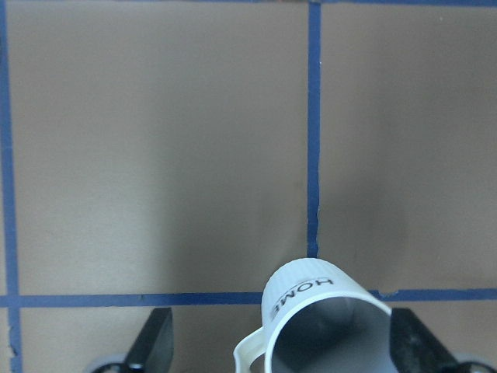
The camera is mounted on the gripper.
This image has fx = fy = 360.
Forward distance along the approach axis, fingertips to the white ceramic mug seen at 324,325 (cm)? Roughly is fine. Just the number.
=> 12
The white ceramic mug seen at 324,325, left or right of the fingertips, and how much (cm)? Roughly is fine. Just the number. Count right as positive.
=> +5
